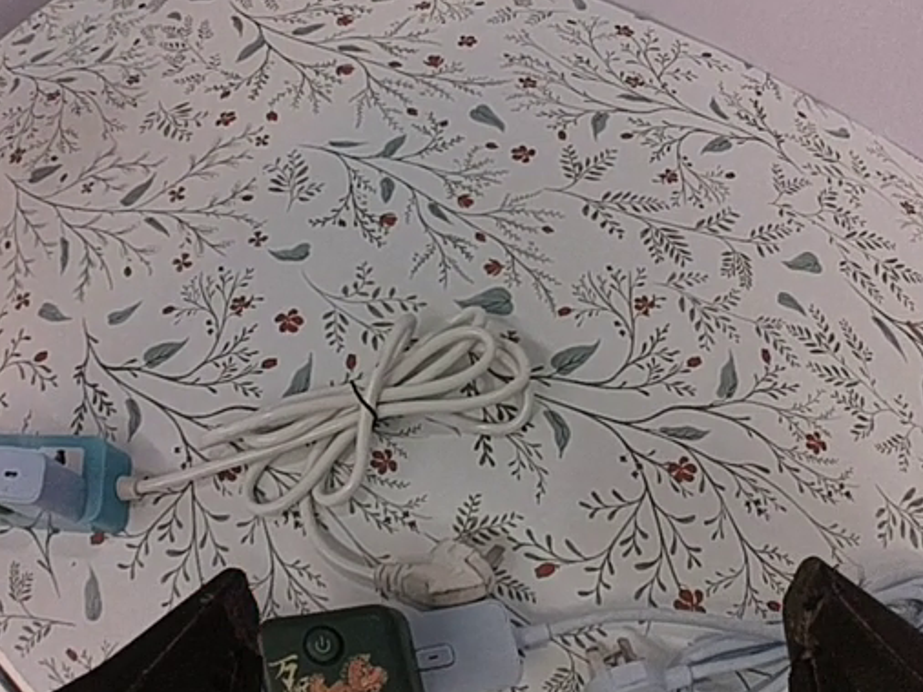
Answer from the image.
Q1. Which way is the teal power strip at pixel (95, 461) from the gripper, left or right?
A1. left

Q2. How far forward is the teal power strip at pixel (95, 461), measured from the fingertips along where the gripper points, in inches? Leave out the unit.
A2. 5.7

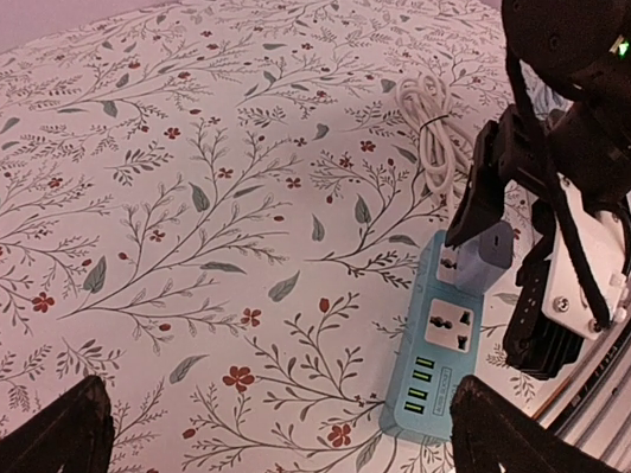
Q3. Which way is the teal power strip at pixel (440, 338) from the gripper, left or right?
A3. right

Q4. How far forward is the teal power strip at pixel (440, 338), measured from the fingertips along where the gripper points, in inches? Leave out the unit.
A4. 4.8

